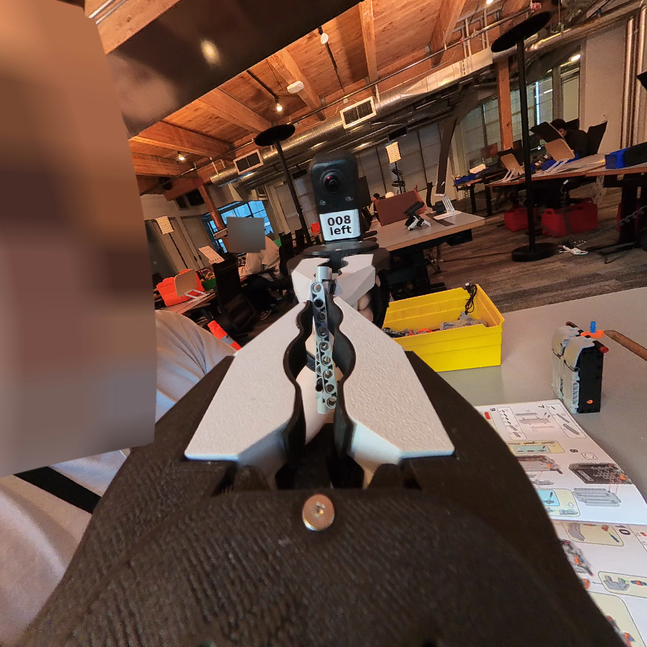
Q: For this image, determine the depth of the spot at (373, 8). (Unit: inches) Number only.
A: 150.9
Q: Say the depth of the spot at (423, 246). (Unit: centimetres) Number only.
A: 166.7
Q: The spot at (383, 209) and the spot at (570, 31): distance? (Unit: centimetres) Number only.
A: 530.8
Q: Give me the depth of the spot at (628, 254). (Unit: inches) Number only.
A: 88.6
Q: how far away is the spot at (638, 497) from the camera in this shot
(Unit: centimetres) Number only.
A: 27.3
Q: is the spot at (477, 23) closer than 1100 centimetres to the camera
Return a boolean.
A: true
